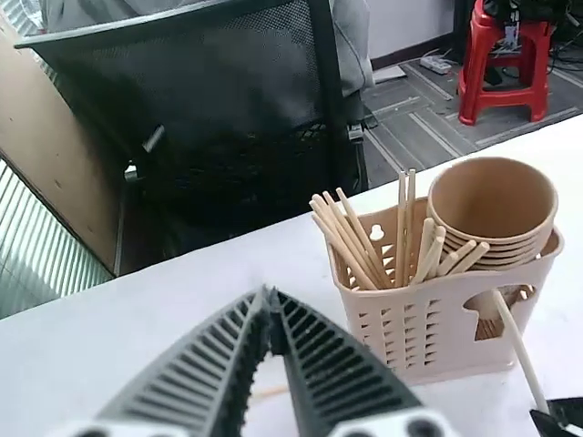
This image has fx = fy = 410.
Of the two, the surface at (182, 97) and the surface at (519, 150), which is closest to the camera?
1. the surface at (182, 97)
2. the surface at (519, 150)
2. the surface at (519, 150)

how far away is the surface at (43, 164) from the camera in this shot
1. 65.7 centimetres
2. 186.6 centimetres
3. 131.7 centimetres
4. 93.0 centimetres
4. 93.0 centimetres

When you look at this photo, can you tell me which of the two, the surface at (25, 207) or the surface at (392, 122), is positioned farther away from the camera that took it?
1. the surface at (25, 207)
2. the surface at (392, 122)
2. the surface at (392, 122)

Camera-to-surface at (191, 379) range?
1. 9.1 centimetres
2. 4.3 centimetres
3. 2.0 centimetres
1. 9.1 centimetres

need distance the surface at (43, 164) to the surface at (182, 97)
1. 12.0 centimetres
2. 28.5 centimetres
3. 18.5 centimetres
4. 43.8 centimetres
4. 43.8 centimetres

